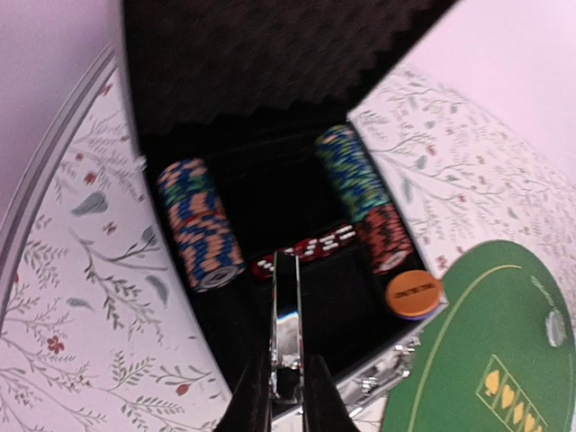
Along the viewing direction, how far away is the spot at pixel (361, 291)? A rough figure will do.

About 25 centimetres

distance from camera to the spot at pixel (307, 239)? A rough figure will do.

About 24 centimetres

Tell me the distance from the viewpoint to the spot at pixel (341, 257). A rough figure will do.

About 26 centimetres

Give me the range from the camera to the spot at pixel (325, 180). A rough figure will do.

About 27 centimetres

